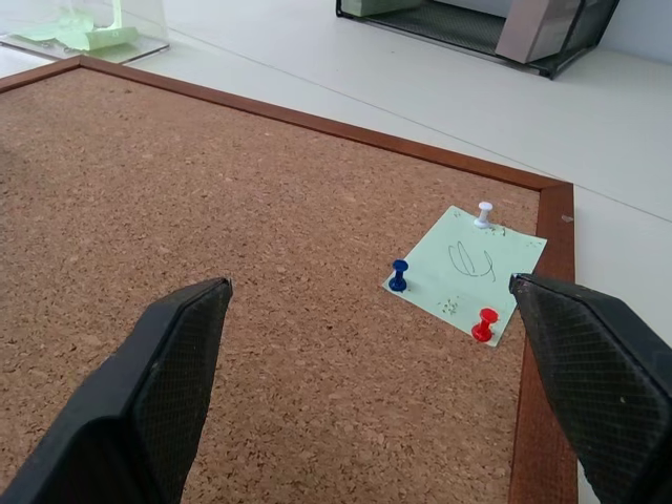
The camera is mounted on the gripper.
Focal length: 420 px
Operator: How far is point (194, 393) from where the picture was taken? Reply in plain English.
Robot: Point (194, 393) sits 77 millimetres from the camera.
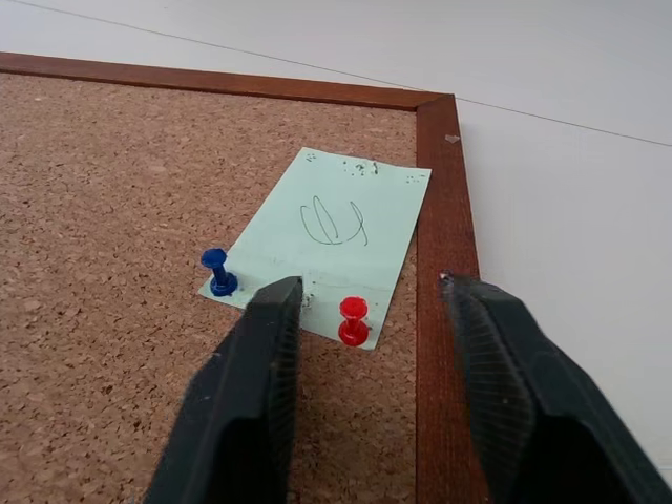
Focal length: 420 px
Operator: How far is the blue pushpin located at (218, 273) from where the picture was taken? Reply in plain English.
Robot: The blue pushpin located at (218, 273) sits 109 millimetres from the camera.
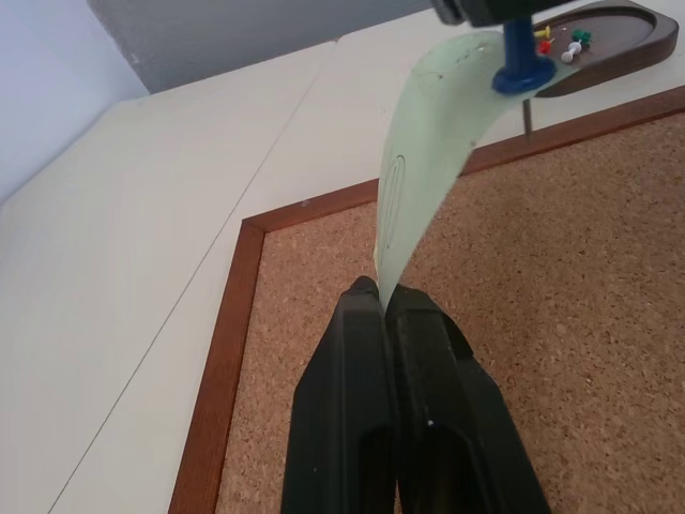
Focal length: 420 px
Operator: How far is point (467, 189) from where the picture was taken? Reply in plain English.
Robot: Point (467, 189) sits 209 millimetres from the camera.
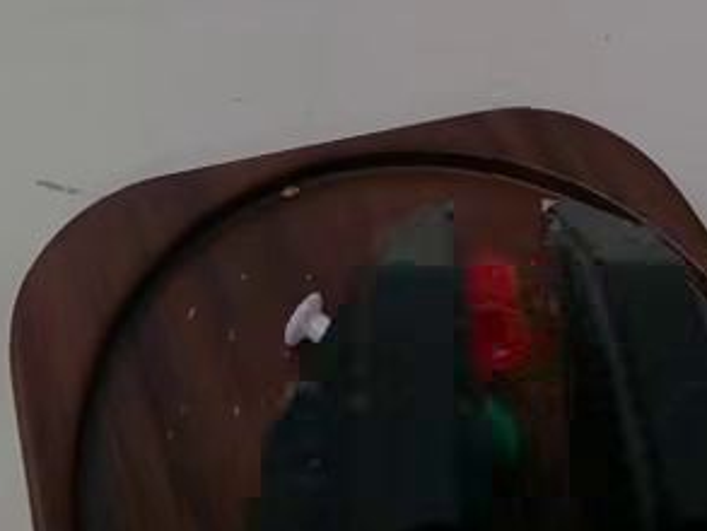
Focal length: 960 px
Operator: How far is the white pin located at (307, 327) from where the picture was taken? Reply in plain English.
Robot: The white pin located at (307, 327) sits 121 millimetres from the camera.
